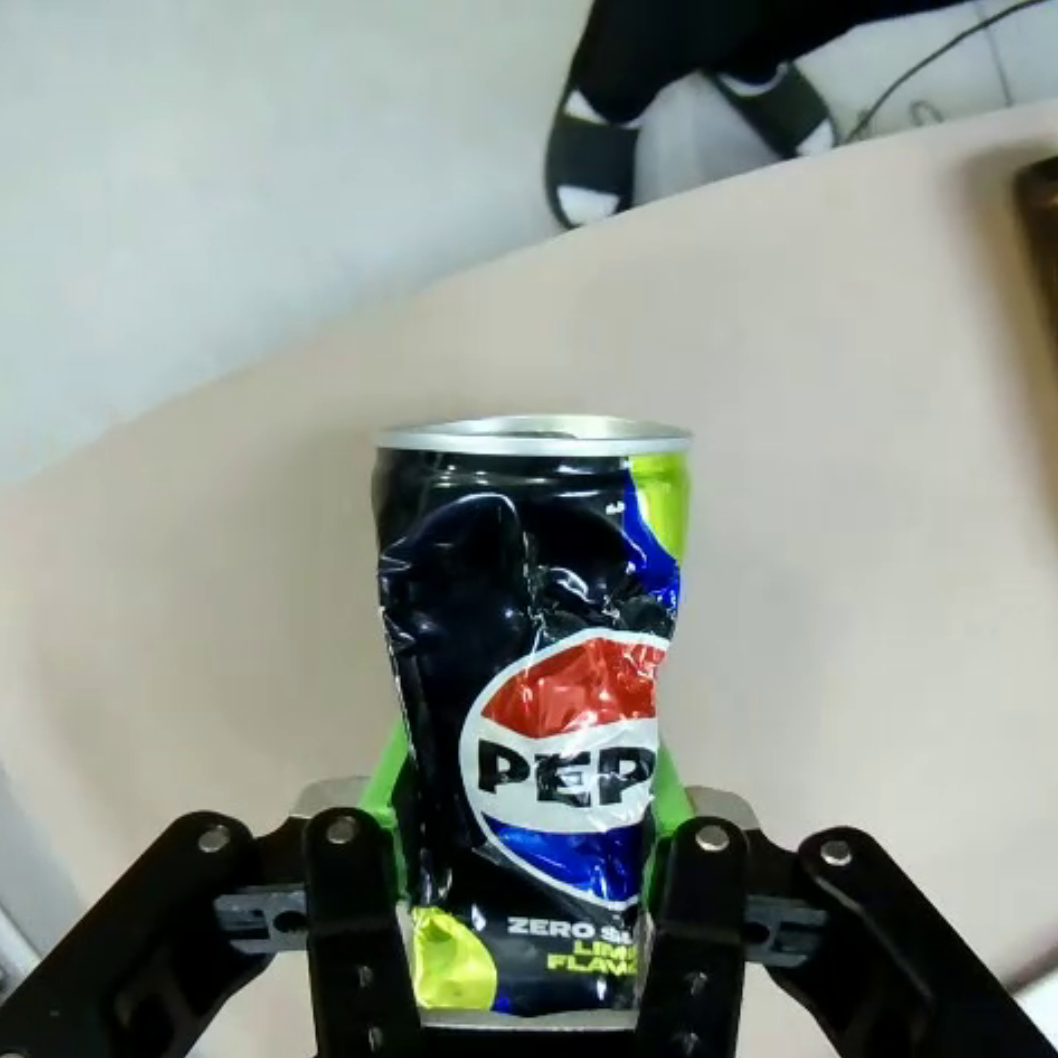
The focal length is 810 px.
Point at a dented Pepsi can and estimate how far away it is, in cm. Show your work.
Pixel: (531, 531)
Edge pixels: (405, 715), (656, 715)
Span in pixels = 656 − 405 = 251 px
Actual span ≈ 3.8 cm
Distance from the camera = focal length × actual span ÷ span in pixels = 810 × 3.8 ÷ 251 = 12.3 cm
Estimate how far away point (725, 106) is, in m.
1.019
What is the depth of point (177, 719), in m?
0.200
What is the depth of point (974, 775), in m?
0.211
